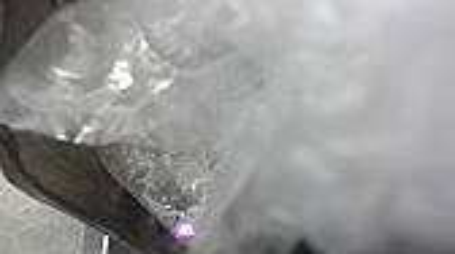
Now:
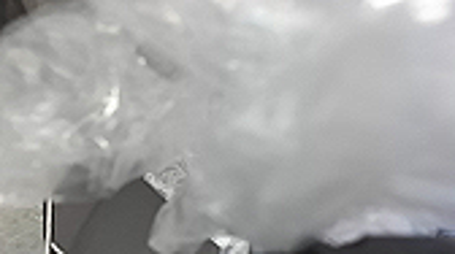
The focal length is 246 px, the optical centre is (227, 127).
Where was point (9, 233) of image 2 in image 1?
out of view
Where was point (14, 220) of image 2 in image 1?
out of view
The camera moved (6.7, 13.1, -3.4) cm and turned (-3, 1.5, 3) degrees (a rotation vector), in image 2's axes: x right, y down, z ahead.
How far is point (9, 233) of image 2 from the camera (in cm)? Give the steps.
In image 1: out of view, so can't triangulate
Depth ≈ 54.9 cm
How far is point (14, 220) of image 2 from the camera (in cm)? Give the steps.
In image 1: out of view, so can't triangulate
Depth ≈ 54.4 cm
